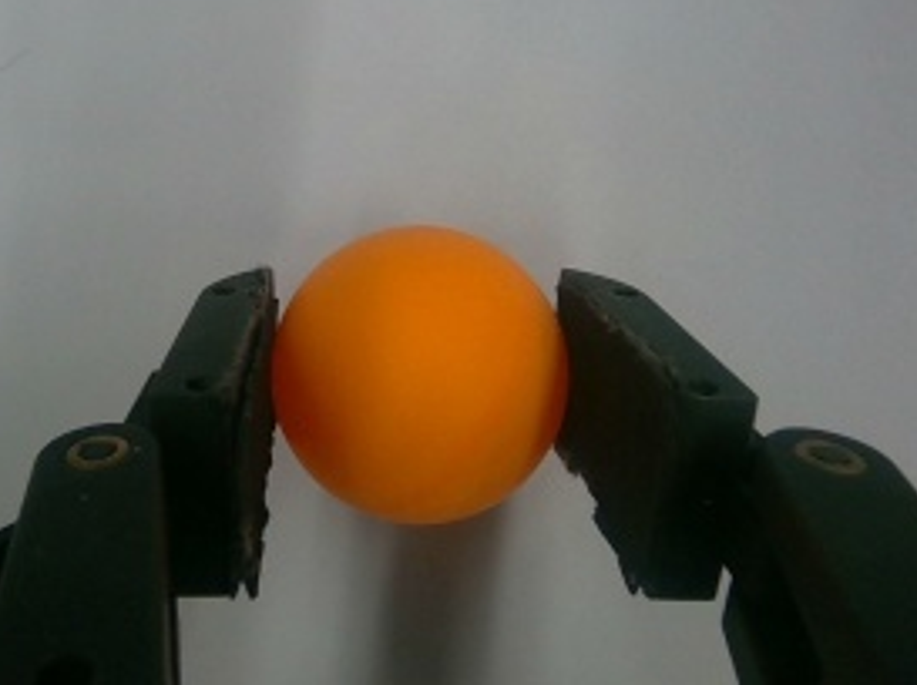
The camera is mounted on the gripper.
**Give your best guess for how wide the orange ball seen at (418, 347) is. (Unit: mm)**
33 millimetres

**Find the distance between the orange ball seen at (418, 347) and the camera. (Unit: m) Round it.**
0.07 metres

